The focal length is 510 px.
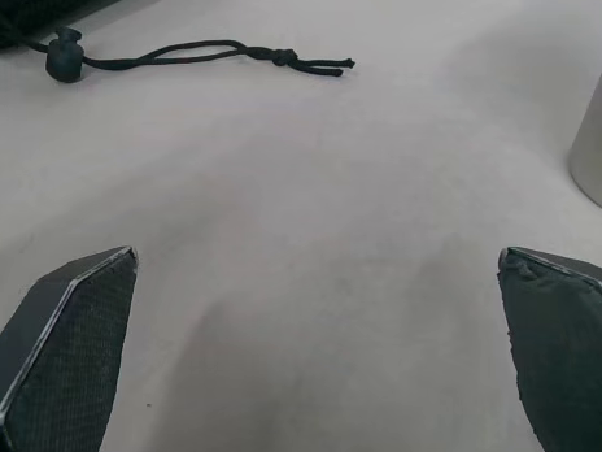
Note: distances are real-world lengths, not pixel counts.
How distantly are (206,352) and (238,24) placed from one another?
0.16 metres

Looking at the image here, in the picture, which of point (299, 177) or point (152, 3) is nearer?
point (299, 177)

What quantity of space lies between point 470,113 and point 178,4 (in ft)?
0.48

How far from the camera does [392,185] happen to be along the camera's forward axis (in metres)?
0.15

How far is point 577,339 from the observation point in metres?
0.08

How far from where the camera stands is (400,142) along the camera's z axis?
0.17 metres

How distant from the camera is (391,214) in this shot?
0.15m

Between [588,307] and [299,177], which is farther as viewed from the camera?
[299,177]

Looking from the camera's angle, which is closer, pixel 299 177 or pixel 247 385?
pixel 247 385

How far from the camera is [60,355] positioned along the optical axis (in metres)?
0.07

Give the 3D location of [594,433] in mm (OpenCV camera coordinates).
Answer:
(39, 28, 71)

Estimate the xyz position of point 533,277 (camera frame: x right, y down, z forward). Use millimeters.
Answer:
(40, 9, 91)

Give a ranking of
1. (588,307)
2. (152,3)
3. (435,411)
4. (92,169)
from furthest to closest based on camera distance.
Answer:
(152,3) → (92,169) → (435,411) → (588,307)

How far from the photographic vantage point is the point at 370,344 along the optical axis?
11.9 centimetres

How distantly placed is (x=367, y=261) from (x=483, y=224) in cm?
3.7

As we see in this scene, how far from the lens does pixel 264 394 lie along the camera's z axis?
10.9cm

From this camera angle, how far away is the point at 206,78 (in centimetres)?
19.2

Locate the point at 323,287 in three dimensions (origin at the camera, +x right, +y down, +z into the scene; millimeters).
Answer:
(6, 15, 128)

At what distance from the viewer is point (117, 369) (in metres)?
0.09

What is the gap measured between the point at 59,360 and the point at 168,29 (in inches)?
7.38

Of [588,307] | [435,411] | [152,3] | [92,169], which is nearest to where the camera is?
[588,307]
